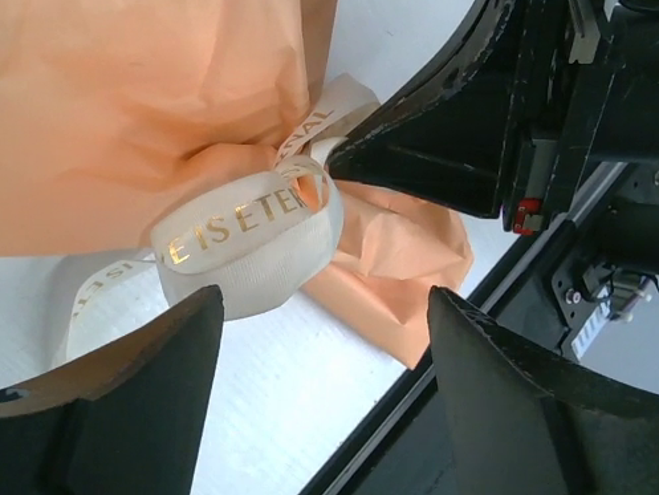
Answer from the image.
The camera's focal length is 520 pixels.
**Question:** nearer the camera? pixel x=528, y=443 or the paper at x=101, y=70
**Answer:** pixel x=528, y=443

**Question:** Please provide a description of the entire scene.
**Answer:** A peach-coloured wrapping, gathered and tied with a cream ribbon printed in gold letters, lies on a white surface. Dark gripper fingers extend into view from the bottom edge, and another black mechanical part reaches in from the upper right towards the ribbon. Black equipment with metal fittings is visible beyond the edge of the surface on the right.

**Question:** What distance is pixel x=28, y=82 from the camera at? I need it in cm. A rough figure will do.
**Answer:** 17

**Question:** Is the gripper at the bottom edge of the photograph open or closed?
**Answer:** It is open.

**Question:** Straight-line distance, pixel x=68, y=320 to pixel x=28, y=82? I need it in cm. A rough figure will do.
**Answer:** 12

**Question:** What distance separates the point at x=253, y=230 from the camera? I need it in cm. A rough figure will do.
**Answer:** 19

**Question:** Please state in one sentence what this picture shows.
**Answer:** The picture shows a peach-coloured wrapping tied with a cream ribbon bearing gold lettering, lying on a white surface with black gripper parts around it.

